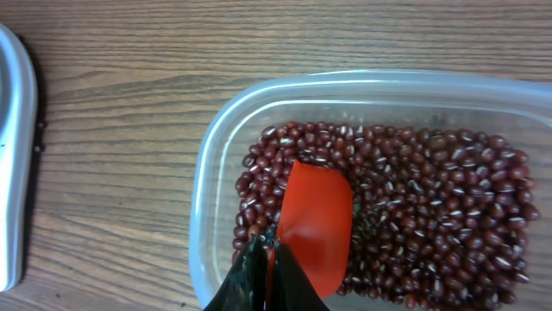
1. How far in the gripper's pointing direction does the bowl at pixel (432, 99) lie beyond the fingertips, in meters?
0.039
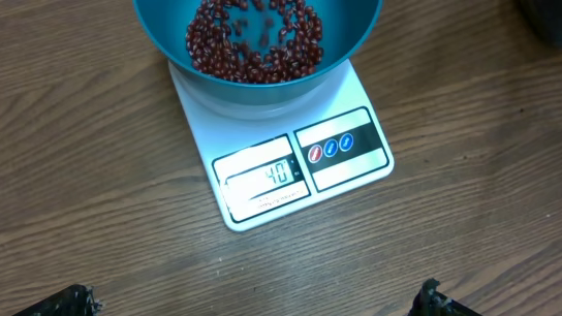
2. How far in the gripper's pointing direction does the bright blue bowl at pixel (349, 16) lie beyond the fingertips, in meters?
0.214
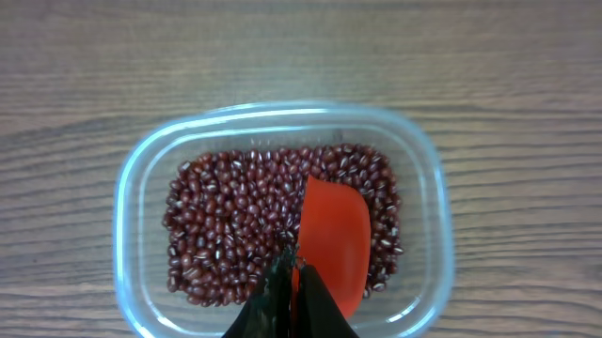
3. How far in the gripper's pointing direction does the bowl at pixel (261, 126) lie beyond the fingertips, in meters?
0.076
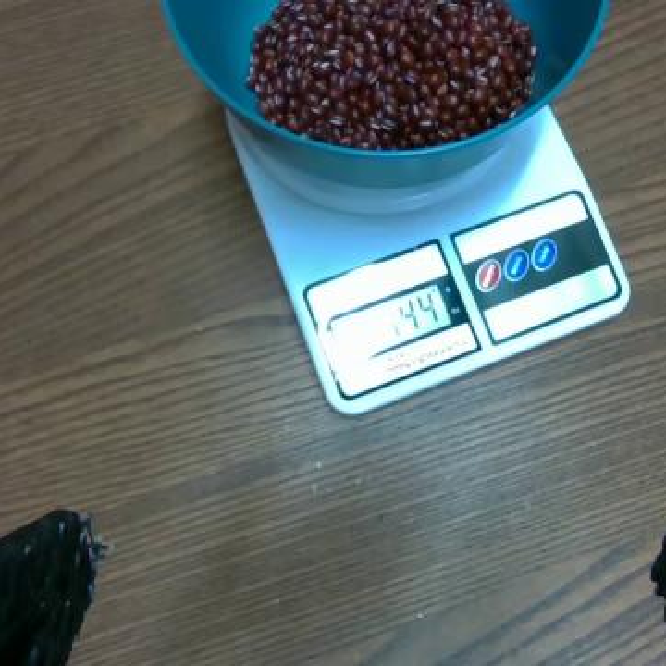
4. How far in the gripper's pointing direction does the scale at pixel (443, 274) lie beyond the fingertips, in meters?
0.193
